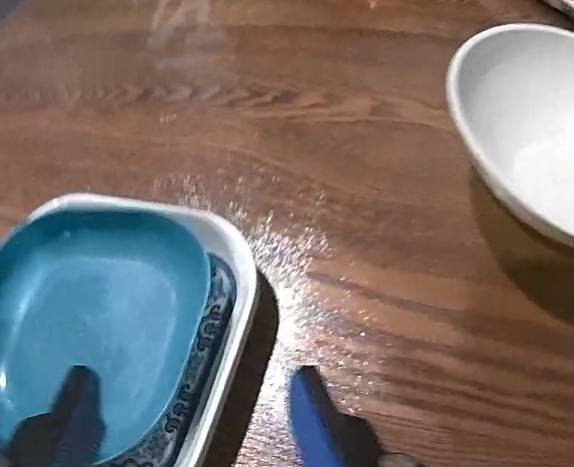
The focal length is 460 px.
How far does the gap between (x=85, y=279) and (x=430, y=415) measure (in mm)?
184

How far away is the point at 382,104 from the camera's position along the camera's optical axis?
28.4cm

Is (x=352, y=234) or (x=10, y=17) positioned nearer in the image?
(x=352, y=234)

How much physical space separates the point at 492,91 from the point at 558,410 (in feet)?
0.543

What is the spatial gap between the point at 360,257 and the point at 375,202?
3.4 centimetres

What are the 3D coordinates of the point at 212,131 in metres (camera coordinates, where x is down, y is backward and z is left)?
(-0.065, -0.290, 0.047)

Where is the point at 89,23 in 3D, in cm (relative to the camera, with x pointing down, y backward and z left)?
(-21.3, -39.8, 18.7)

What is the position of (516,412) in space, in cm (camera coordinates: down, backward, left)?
(7.8, -18.3, -10.8)

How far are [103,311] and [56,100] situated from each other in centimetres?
21.6

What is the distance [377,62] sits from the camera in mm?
305

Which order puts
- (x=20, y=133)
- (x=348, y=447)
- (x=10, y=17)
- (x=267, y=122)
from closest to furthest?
(x=348, y=447), (x=267, y=122), (x=20, y=133), (x=10, y=17)

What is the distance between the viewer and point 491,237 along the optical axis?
0.228 meters

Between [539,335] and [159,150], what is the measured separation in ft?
0.808

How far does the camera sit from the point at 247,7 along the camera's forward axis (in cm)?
36.3

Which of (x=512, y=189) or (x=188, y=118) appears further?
(x=188, y=118)

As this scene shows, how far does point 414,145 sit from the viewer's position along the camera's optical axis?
264mm

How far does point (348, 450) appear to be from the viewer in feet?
0.283

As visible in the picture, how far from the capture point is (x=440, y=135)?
0.266 m

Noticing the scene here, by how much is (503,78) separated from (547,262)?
0.102 metres

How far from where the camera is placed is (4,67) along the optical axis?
39.1cm

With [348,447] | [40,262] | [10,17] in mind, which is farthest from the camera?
[10,17]

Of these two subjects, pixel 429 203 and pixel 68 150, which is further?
pixel 68 150

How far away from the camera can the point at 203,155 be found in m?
0.281
